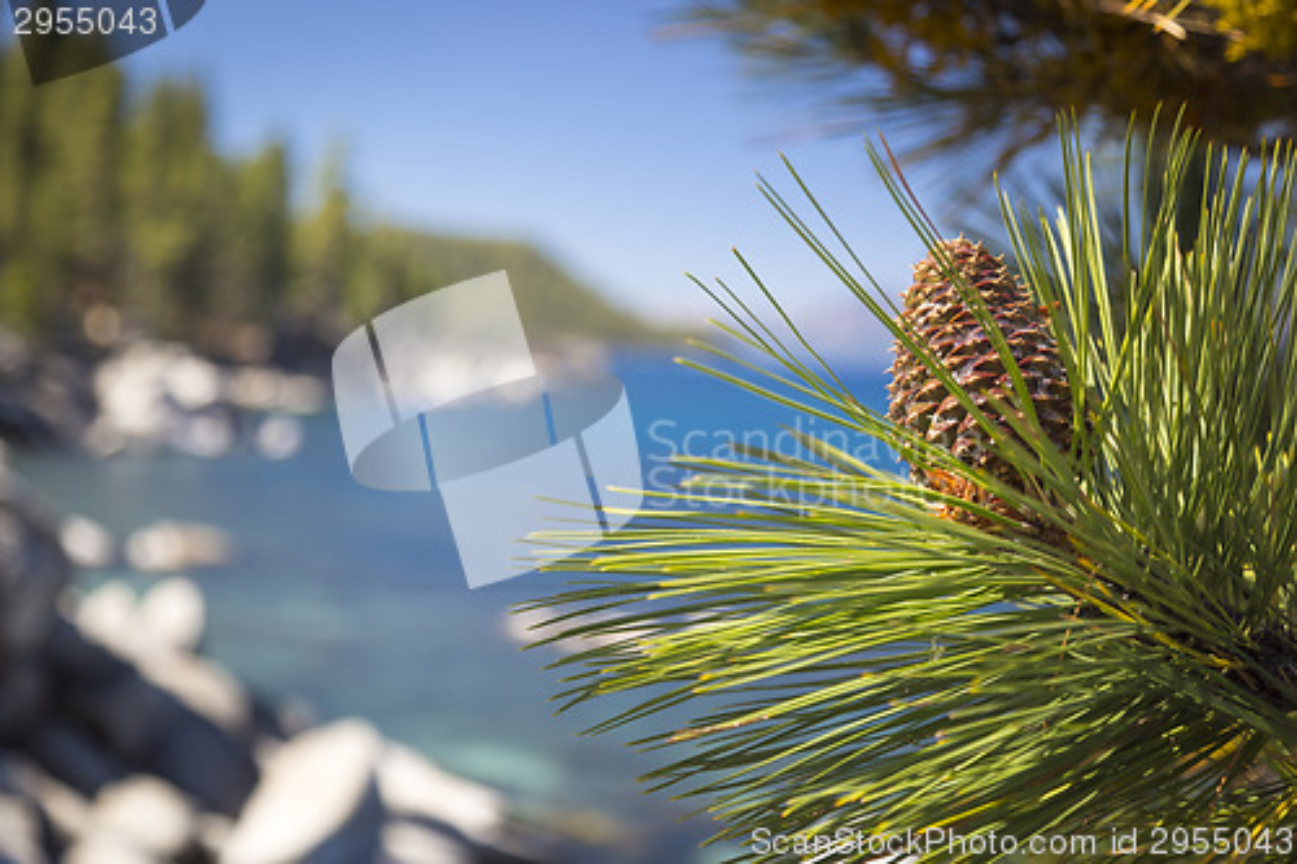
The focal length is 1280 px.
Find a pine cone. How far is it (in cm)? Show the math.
Pixel: (974, 369)
Edges: (966, 240), (976, 520)
Span in pixels = sqrt((976 - 966)**2 + (520 - 240)**2) = 280 px
Actual span ~ 14.0 cm
Distance = focal length * actual span / span in pixels = 1280 * 14.0 / 280 = 64.0 cm
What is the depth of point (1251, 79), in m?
0.915
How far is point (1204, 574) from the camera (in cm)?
63.0
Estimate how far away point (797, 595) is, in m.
0.630
